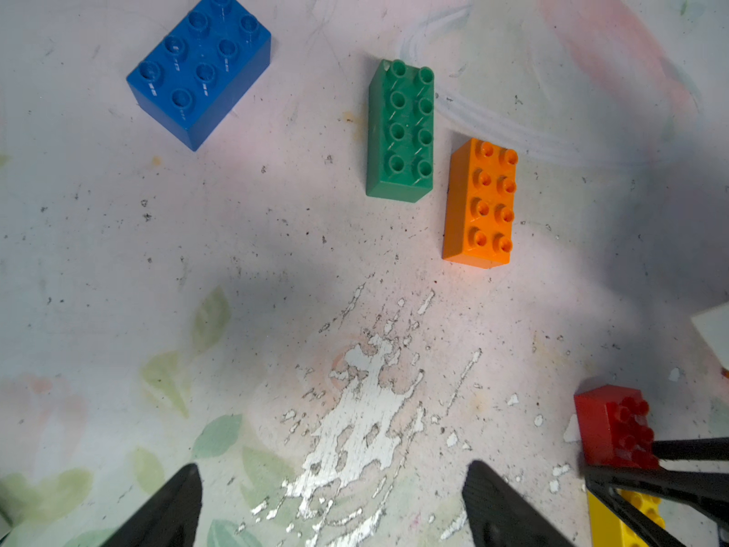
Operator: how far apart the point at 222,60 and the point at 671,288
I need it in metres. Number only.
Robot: 0.336
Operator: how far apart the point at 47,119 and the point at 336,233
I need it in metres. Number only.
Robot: 0.147
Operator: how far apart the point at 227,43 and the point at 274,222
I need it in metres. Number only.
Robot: 0.079
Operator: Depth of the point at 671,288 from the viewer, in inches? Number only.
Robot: 10.2
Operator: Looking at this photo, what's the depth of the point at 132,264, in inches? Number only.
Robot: 5.4
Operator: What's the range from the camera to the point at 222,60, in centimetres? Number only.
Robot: 14.3
